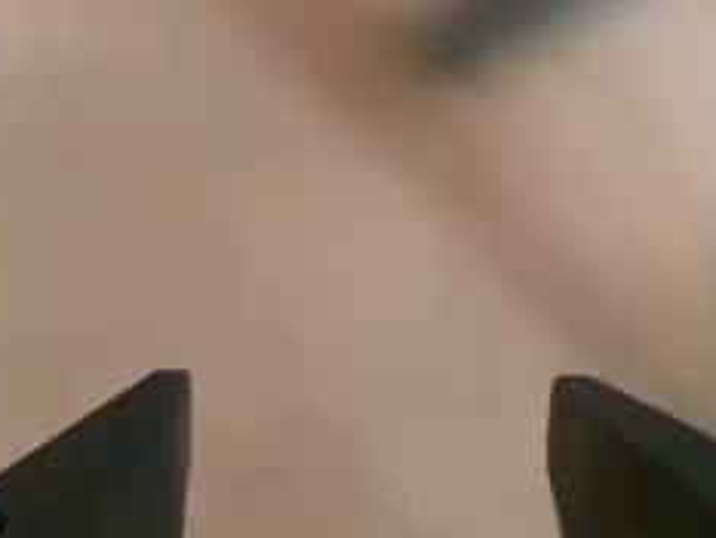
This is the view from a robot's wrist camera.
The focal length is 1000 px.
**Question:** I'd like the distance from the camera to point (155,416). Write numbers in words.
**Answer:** Nine centimetres.

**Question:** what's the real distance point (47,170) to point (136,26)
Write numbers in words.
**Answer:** Three centimetres.

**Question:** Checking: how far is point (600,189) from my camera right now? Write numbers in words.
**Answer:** Nineteen centimetres.

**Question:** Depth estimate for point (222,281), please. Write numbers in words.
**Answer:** Sixteen centimetres.

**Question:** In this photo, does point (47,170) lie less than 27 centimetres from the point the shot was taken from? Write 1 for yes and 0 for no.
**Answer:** 1

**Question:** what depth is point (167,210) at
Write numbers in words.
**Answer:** Sixteen centimetres.

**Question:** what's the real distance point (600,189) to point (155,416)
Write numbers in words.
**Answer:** Twelve centimetres.

